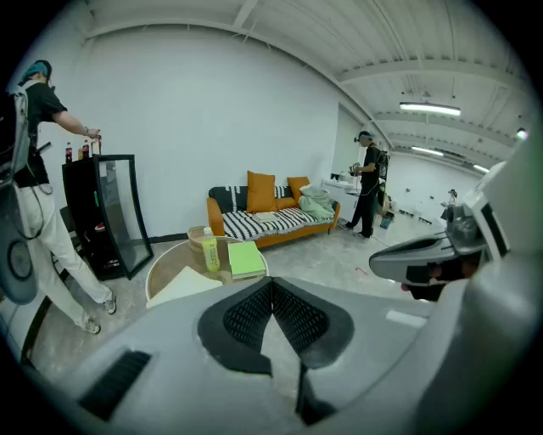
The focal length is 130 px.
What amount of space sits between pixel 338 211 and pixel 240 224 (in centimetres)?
138.0

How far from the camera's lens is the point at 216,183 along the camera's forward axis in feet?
4.612

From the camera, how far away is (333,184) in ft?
7.076

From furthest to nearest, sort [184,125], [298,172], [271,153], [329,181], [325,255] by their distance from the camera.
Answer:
[329,181] → [298,172] → [271,153] → [325,255] → [184,125]

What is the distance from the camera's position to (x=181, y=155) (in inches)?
43.47

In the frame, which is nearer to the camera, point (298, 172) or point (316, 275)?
point (316, 275)

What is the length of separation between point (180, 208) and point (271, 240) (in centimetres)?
109.2

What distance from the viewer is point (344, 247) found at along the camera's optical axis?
5.417 feet

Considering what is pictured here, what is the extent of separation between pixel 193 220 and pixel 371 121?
192.98 inches

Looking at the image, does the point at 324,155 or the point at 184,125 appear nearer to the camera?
the point at 184,125

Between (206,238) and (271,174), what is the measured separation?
1.441 meters

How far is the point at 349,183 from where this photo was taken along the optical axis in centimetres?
219.4

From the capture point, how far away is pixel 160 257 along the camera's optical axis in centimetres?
54.2

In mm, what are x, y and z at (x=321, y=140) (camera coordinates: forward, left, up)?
(1967, -866, 1316)

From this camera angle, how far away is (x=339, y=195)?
6.868 ft

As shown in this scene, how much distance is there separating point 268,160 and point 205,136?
0.825 meters

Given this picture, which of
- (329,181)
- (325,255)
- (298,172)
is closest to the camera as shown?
(325,255)

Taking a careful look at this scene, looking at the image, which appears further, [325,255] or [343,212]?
[343,212]

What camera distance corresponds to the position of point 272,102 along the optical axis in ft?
4.439

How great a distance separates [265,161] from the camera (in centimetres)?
161.3

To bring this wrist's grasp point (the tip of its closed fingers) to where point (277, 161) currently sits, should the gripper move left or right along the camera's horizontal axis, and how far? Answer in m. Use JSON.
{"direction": "right", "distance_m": 0.068}

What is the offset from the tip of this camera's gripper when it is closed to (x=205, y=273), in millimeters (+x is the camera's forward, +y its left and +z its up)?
(414, 311, -211)

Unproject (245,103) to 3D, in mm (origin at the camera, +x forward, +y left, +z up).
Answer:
(1213, 307, 1337)

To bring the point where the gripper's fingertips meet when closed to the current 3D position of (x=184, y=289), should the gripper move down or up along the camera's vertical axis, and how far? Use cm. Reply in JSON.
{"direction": "down", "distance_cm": 20.0}

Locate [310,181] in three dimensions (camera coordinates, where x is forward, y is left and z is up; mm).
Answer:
(2162, -695, 609)

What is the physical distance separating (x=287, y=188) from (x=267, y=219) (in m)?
0.794

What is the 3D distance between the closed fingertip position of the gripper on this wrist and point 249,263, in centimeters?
51.8
